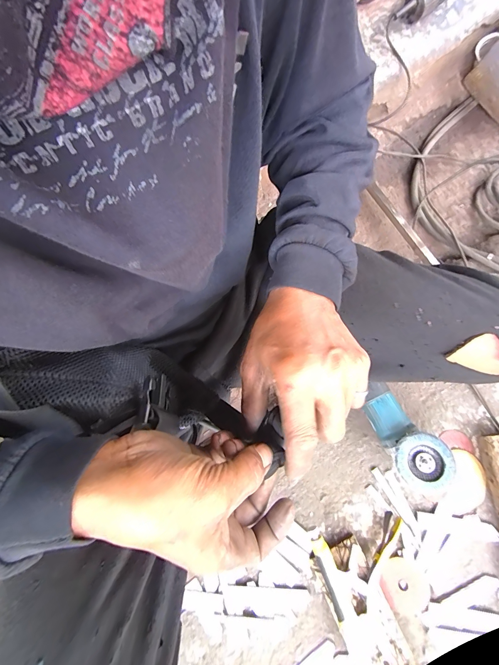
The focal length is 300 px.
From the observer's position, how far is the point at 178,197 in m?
0.15

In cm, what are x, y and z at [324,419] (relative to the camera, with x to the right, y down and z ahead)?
(5.2, 6.0, 20.8)

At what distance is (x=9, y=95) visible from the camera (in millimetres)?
101

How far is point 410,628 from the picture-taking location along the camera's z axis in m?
0.51

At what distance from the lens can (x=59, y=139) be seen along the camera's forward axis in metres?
0.14

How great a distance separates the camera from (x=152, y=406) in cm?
24.4

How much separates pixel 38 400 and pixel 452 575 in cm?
70.0

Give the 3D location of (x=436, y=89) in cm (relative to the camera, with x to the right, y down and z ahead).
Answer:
(53.2, -69.0, 86.2)

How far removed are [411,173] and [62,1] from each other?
0.92 meters

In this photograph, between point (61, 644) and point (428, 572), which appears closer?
point (61, 644)

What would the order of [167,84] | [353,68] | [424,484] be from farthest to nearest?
[424,484] → [353,68] → [167,84]

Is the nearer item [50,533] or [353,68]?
[50,533]

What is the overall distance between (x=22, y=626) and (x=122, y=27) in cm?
33.9

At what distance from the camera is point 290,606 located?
20.49 inches

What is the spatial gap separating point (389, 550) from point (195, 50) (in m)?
0.69

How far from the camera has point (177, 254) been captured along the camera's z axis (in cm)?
17.0

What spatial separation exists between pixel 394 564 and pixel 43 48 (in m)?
0.74

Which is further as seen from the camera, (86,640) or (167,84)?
(86,640)

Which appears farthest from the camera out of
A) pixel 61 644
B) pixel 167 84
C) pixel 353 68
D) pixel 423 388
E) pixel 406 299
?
pixel 423 388

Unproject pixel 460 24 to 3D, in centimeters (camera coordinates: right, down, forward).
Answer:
(53.8, -78.4, 77.3)

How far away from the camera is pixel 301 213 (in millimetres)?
260

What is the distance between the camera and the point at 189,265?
18.8 centimetres

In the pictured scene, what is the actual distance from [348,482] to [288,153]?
0.56 m
